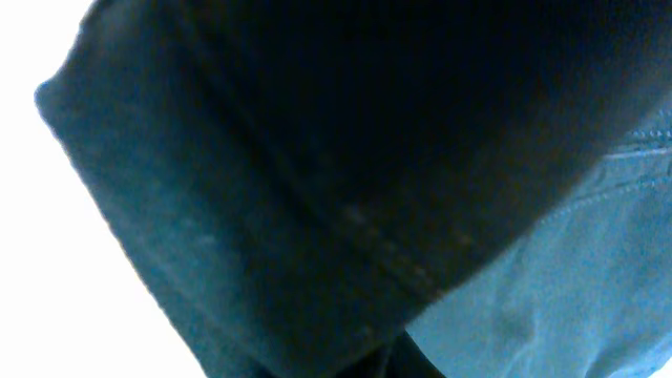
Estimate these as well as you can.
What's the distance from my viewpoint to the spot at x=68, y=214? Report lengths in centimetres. 10.7 centimetres
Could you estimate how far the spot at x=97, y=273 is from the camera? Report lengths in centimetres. 11.6 centimetres
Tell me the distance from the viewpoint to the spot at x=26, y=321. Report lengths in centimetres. 11.5 centimetres
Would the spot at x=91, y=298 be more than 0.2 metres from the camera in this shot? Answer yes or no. No
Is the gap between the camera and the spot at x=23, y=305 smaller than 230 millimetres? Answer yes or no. Yes
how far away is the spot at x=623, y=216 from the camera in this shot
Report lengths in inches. 7.9 inches
